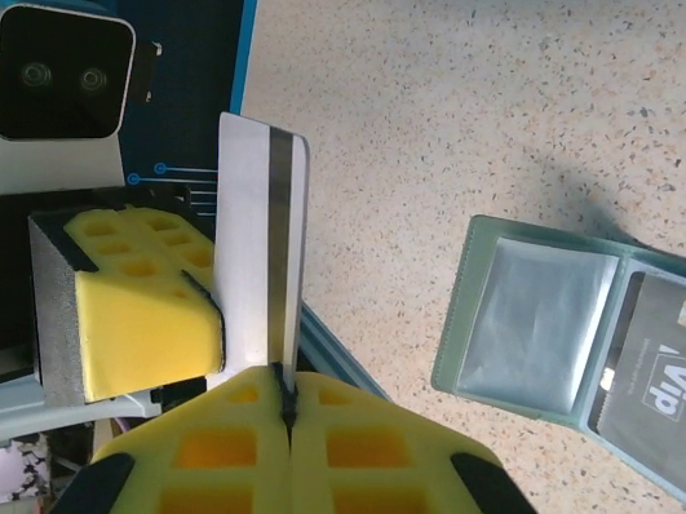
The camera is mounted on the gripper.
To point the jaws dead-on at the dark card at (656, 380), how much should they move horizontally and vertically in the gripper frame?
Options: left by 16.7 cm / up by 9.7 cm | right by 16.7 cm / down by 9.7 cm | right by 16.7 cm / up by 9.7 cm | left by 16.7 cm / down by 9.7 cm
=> right by 16.7 cm / down by 9.7 cm
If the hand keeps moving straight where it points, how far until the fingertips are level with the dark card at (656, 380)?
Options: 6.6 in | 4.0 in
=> 4.0 in
